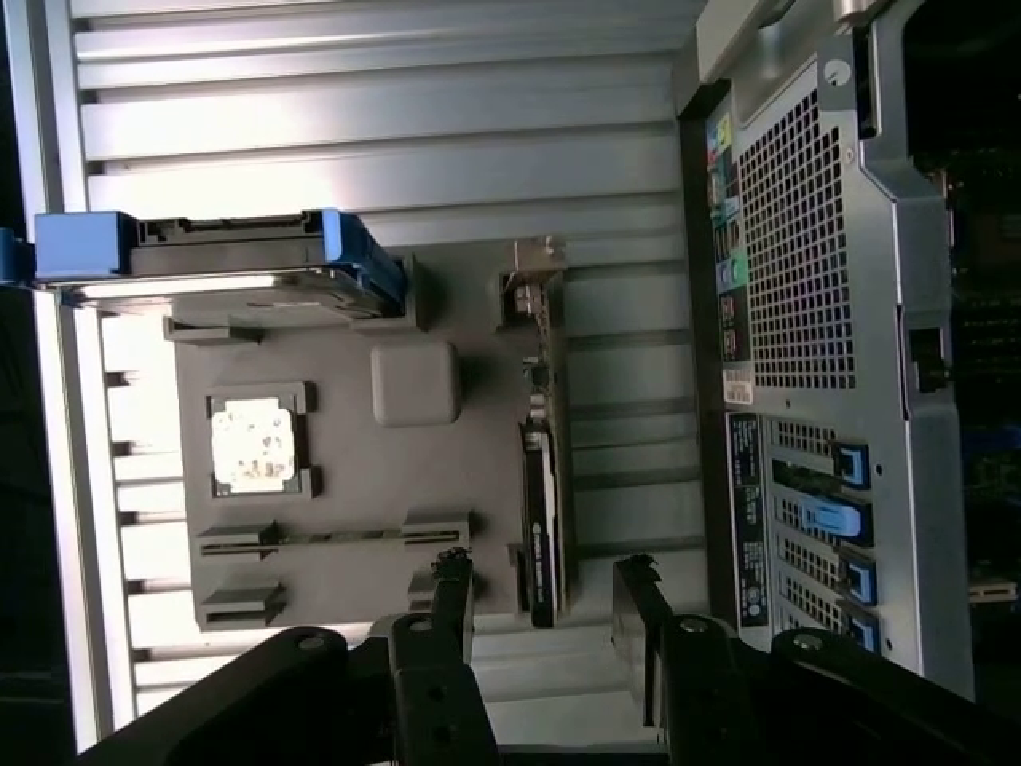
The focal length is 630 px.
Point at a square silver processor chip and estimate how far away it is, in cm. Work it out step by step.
Pixel: (252, 430)
Edge pixels: (251, 400), (255, 492)
Apparent size = √((255 − 251)² + (492 − 400)²) = 92 px
Actual size ≈ 5.0 cm
Distance = focal length × actual size ÷ apparent size = 630 × 5.0 ÷ 92 = 34.2 cm
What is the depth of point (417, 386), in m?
0.212
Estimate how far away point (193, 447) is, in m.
0.347
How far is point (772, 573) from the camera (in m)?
0.341
